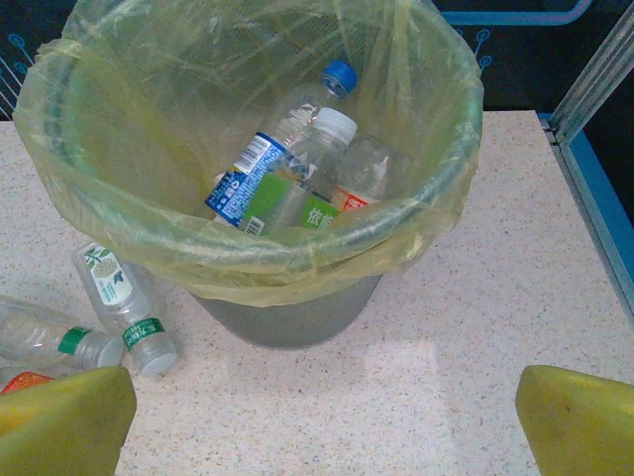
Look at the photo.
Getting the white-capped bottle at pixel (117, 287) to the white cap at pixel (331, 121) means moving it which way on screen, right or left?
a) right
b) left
a
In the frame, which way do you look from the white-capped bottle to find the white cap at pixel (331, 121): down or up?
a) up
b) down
a
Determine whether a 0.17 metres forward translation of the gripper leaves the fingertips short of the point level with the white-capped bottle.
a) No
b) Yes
b
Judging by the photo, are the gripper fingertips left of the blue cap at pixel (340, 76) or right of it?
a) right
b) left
b
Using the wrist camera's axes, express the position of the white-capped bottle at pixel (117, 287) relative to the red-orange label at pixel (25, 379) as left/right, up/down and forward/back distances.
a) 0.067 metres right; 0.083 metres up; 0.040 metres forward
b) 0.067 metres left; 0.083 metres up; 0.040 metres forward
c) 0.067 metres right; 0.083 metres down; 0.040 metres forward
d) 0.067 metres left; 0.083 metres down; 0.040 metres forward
a
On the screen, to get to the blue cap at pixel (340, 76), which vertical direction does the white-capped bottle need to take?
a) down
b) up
b
